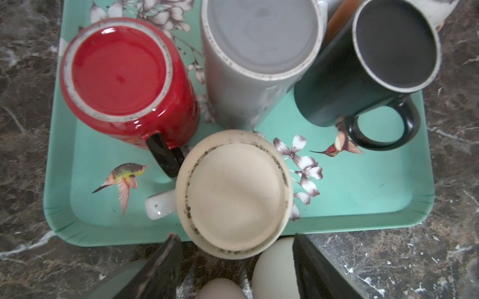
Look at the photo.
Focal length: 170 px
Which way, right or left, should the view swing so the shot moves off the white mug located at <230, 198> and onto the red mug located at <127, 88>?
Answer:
Left
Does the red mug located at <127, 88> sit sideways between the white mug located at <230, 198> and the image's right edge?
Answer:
No
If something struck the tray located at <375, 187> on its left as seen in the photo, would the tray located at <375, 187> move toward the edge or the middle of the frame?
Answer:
The edge
